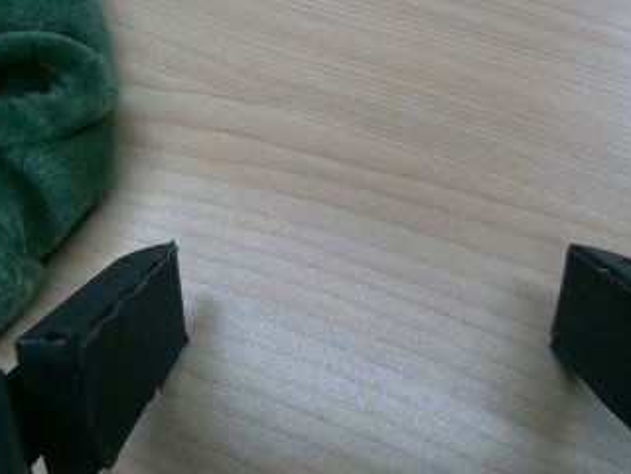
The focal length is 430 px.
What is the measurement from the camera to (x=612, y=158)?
0.384 feet

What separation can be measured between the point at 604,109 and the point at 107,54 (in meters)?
0.16

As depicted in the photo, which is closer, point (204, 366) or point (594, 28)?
point (204, 366)

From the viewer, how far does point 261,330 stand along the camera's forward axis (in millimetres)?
97

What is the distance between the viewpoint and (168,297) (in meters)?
0.08

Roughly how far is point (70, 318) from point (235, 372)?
1.58 inches

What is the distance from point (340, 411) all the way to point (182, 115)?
0.10 meters

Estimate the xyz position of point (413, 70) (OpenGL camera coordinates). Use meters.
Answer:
(0.031, 0.053, -0.136)

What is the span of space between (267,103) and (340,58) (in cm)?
3.0

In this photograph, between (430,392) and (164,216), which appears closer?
(430,392)

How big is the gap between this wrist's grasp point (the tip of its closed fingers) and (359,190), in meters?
0.02

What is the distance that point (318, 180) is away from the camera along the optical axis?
0.383 ft

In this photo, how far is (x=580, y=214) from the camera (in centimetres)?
10.9

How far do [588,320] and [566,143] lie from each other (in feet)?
0.21

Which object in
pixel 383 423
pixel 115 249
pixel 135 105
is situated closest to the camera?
pixel 383 423

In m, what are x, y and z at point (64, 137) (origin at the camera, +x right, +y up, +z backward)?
(-0.065, 0.026, -0.113)

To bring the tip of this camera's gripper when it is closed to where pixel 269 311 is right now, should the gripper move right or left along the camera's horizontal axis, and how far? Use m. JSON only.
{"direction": "left", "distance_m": 0.023}

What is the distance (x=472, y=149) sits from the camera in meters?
0.12

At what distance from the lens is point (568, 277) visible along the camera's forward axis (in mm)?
81

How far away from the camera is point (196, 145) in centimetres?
12.4

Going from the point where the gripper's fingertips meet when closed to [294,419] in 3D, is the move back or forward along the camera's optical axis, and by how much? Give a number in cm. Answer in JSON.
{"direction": "back", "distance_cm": 2.4}

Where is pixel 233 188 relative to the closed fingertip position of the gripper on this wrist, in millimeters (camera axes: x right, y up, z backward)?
(-35, 22, -4)

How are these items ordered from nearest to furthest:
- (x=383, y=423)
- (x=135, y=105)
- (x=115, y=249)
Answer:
(x=383, y=423) → (x=115, y=249) → (x=135, y=105)

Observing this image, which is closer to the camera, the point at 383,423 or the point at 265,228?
the point at 383,423

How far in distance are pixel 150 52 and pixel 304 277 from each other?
9.7 centimetres

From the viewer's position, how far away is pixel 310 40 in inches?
5.66

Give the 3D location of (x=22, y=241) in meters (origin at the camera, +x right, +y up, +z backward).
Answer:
(-0.069, -0.001, -0.102)
